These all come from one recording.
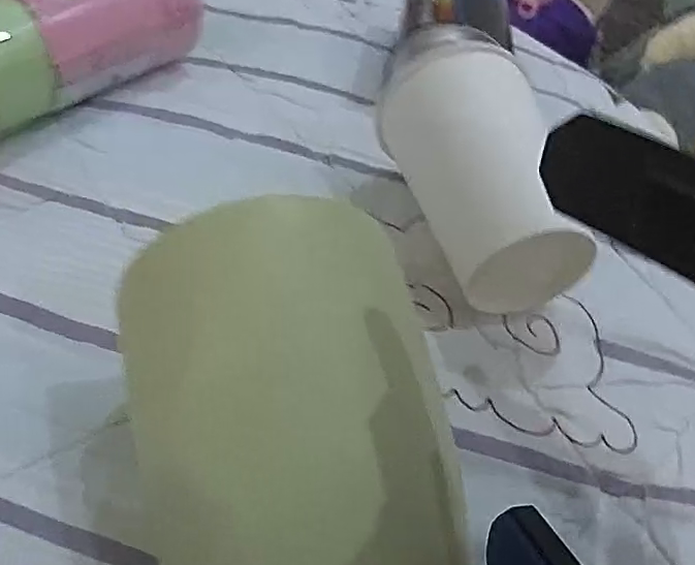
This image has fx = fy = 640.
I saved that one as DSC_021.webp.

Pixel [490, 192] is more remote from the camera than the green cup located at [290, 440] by 96 mm.
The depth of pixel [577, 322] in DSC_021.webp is 247 mm.
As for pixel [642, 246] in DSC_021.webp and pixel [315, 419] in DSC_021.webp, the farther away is pixel [315, 419] in DSC_021.webp.
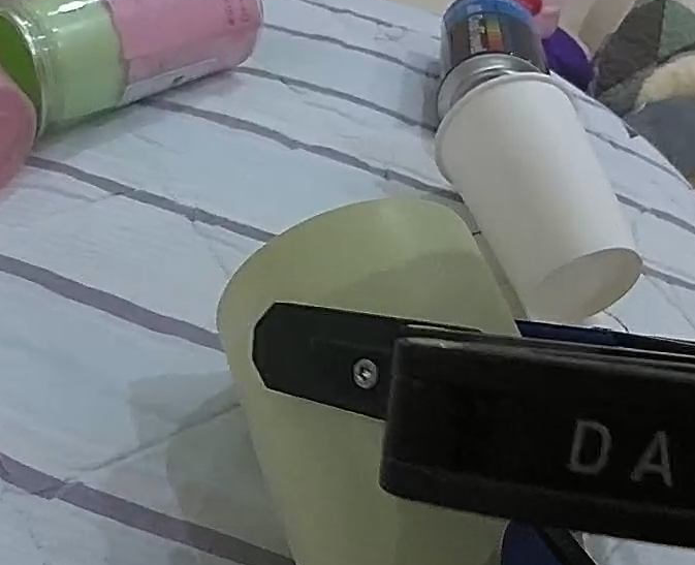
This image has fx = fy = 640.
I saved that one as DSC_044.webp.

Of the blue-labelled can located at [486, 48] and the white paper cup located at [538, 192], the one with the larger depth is the blue-labelled can.
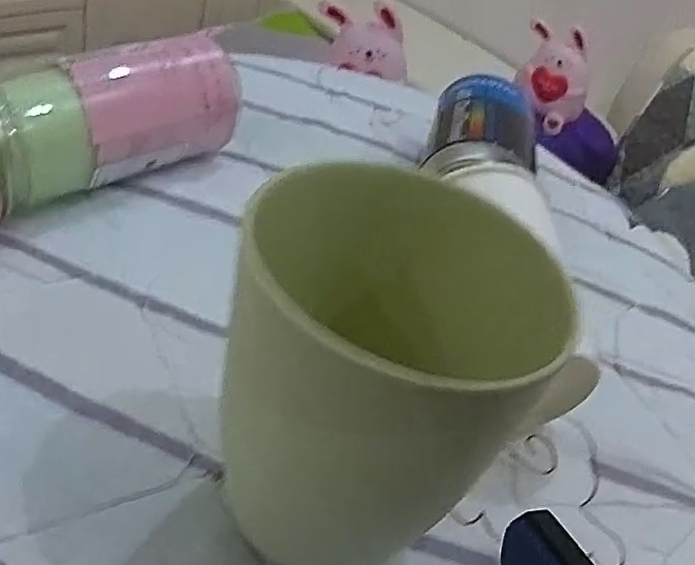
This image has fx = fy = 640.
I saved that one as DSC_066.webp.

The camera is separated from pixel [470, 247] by 171 mm.
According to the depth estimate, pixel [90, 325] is 230 mm from the camera.
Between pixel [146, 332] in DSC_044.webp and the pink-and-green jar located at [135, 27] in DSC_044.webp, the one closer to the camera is pixel [146, 332] in DSC_044.webp.
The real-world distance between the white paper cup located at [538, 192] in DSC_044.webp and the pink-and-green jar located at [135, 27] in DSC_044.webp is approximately 181 mm.
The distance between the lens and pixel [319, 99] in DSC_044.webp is 333 mm.
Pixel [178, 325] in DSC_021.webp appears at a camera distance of 130 mm.
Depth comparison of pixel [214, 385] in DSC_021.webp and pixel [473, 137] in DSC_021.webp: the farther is pixel [473, 137] in DSC_021.webp.
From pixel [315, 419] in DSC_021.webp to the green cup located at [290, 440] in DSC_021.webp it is 6 mm.
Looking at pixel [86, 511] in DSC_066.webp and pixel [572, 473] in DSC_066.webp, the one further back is pixel [572, 473] in DSC_066.webp.
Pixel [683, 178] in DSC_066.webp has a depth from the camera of 819 mm.
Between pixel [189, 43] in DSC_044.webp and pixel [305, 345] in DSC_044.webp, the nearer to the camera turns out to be pixel [305, 345] in DSC_044.webp.
